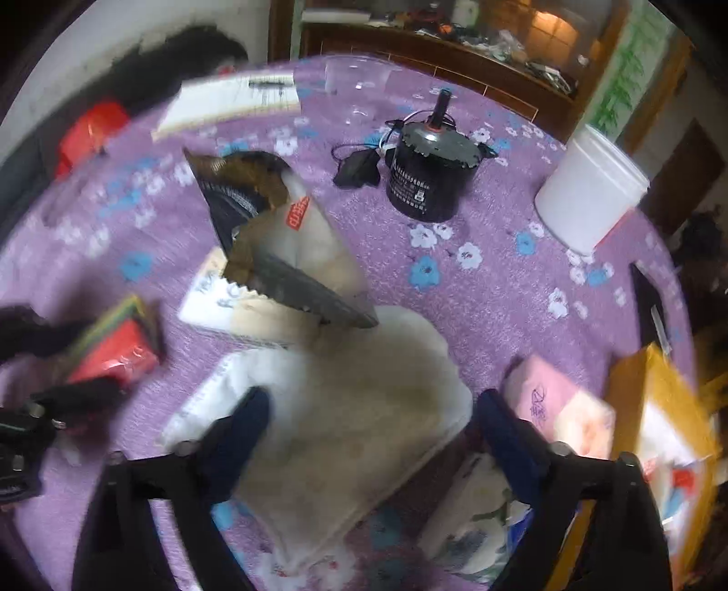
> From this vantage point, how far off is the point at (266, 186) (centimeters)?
9.7cm
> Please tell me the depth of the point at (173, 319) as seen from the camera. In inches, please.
4.8in
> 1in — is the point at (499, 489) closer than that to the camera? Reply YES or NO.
NO
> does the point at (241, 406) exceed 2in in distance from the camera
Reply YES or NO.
YES
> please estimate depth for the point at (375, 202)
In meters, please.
0.184m
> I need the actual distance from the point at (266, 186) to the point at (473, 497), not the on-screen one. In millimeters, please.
146mm
